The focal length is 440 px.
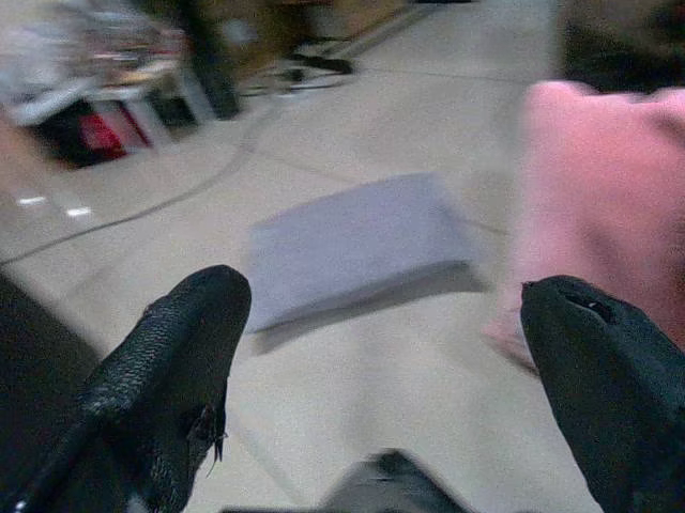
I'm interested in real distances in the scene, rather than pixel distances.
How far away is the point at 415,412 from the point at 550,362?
0.609 metres

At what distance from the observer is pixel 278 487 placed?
627 mm

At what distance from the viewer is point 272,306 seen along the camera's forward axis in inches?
29.73

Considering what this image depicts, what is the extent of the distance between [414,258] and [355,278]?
10.6cm

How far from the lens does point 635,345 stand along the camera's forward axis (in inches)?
2.71

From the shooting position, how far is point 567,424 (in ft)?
0.274

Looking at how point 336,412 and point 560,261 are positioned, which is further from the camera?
point 336,412

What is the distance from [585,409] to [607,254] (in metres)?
0.472

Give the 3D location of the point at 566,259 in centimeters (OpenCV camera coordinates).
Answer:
(25.8, 0.7, 52.1)

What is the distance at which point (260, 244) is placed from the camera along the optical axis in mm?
828

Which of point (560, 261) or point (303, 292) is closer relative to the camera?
point (560, 261)

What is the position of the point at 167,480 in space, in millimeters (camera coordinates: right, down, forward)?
(-28, 34, 65)

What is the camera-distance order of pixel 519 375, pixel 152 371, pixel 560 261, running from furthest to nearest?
pixel 519 375 > pixel 560 261 > pixel 152 371

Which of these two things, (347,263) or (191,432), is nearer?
(191,432)

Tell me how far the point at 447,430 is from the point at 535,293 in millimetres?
590

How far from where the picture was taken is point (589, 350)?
0.249 feet

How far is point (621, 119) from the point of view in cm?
45.6

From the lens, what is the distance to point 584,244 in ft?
1.638

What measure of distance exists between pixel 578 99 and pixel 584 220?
14.1cm

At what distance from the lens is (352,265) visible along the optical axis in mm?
752

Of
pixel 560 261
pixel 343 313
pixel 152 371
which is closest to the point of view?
pixel 152 371

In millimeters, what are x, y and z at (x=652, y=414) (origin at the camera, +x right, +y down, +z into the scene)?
(44, 23, 63)
